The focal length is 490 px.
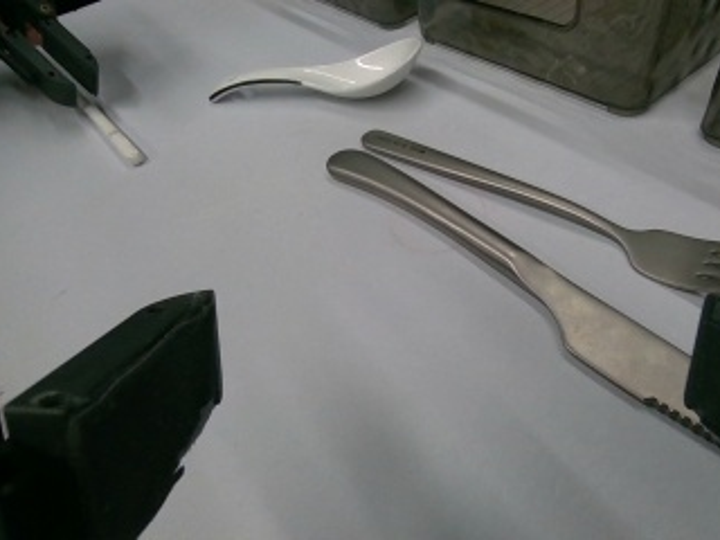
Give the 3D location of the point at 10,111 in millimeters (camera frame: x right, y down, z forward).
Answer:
(-246, -112, 367)

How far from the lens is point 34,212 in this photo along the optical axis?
0.891ft

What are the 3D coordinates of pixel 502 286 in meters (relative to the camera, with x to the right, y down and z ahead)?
(0.050, 0.006, 0.166)

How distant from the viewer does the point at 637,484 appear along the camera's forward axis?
11.8 cm

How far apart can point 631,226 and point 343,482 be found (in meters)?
0.131

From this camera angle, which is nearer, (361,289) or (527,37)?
(361,289)

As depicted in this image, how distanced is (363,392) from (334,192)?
100 millimetres

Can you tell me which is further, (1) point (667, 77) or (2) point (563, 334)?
(1) point (667, 77)

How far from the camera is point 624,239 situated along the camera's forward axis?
0.163 metres

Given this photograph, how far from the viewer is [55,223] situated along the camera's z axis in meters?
0.260

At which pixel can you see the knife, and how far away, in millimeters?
[509, 264], 170 millimeters

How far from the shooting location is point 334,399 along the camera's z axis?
157mm

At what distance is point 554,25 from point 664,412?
0.561 ft

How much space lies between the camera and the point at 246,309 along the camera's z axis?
7.50 inches

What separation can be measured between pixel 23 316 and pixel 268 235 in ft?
0.360

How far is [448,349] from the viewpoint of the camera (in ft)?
0.515

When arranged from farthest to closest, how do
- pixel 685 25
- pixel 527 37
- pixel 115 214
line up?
pixel 115 214 → pixel 527 37 → pixel 685 25

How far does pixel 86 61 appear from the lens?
30.5cm
